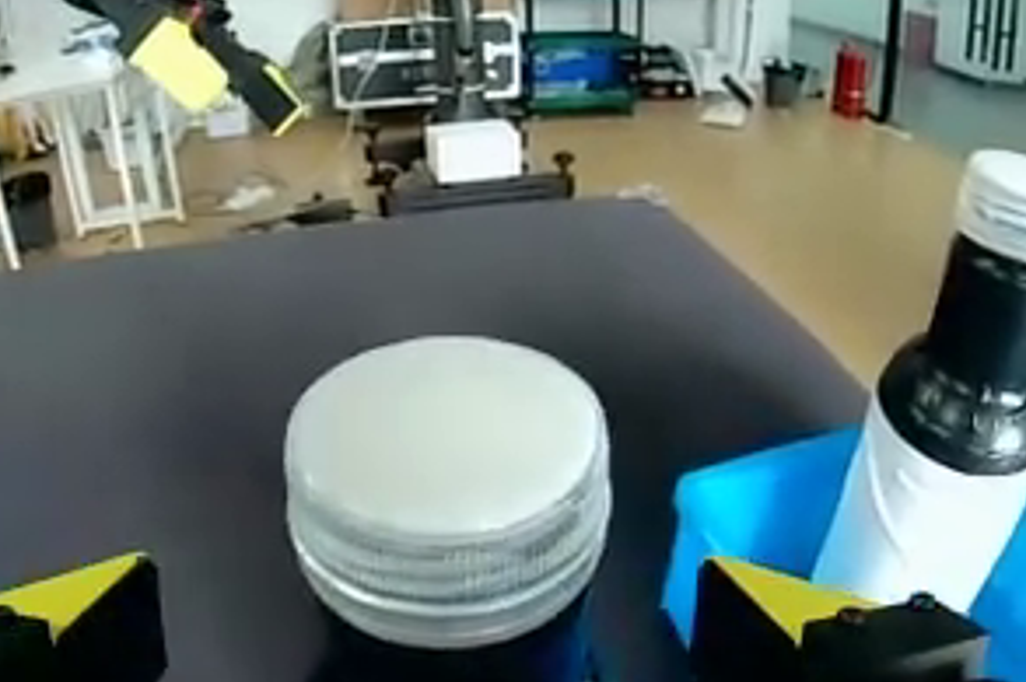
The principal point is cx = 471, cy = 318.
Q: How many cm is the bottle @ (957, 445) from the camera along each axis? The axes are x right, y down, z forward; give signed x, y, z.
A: (13.4, 3.6, 16.6)
